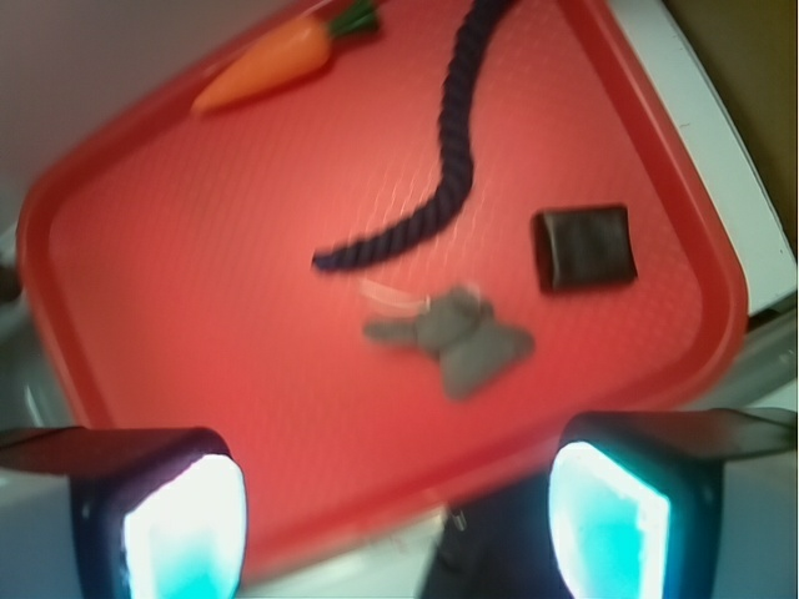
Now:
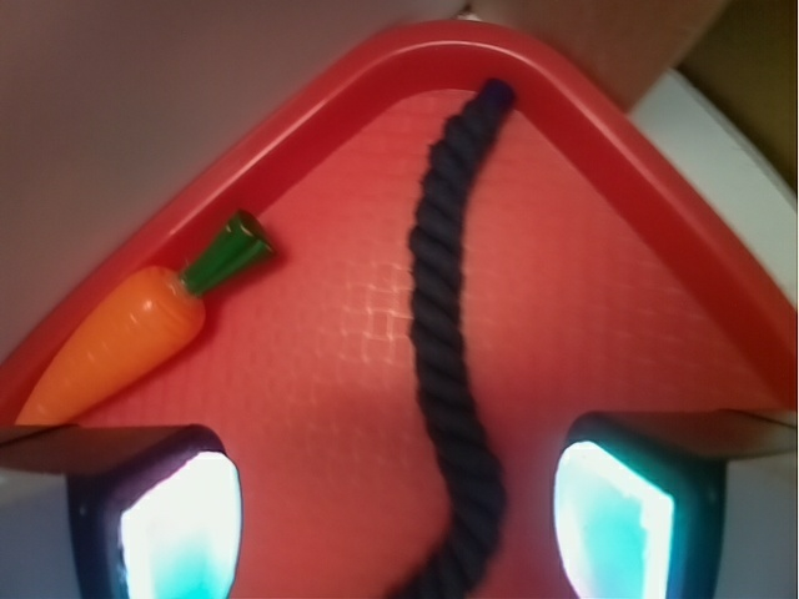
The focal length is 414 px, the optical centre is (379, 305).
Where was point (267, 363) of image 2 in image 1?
[357, 93]
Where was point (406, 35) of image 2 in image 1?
out of view
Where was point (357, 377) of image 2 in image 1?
[407, 110]
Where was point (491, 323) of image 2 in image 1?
[491, 96]
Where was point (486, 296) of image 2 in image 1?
[492, 80]
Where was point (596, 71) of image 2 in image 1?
out of view
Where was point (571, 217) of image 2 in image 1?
[554, 47]
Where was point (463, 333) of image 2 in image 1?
[474, 98]
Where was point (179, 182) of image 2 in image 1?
out of view
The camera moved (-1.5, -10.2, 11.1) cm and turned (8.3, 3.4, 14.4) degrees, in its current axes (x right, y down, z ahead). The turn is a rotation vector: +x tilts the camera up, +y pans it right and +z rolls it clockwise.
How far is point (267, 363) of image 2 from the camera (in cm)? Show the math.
Same point in image 1: (357, 93)
Lens distortion: small
Without the rotation = (357, 93) rotated by (-8.3, -3.4, -14.4) degrees = (292, 176)
Disparity in y = 176 - 363 = -187 px
Pixels from centre = 176 - 305 = -129 px
Depth = (focal length * move down - pixels from centre * move ahead) / disparity = (414 * (-10.2) - (-129) * 11.1) / (-187) = (-4222.8 - (-1431.9)) / (-187) = -2790.9 / (-187) = 14.9 cm
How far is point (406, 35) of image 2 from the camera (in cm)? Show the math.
Same point in image 1: out of view, so can't triangulate
Depth by eye ~ 13.0 cm
